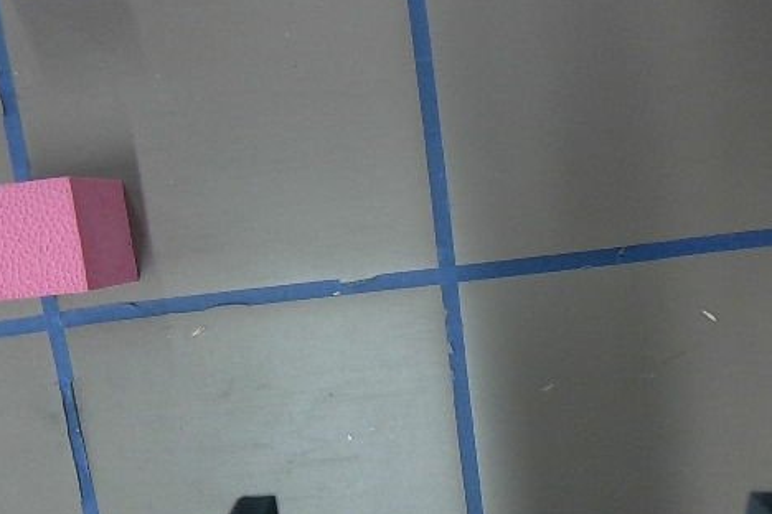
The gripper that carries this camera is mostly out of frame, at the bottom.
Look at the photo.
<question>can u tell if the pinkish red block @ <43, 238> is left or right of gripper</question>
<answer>left</answer>
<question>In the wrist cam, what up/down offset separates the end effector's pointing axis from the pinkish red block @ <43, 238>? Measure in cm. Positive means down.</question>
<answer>-3.2</answer>
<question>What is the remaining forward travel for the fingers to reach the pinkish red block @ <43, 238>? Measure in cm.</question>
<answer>23.9</answer>
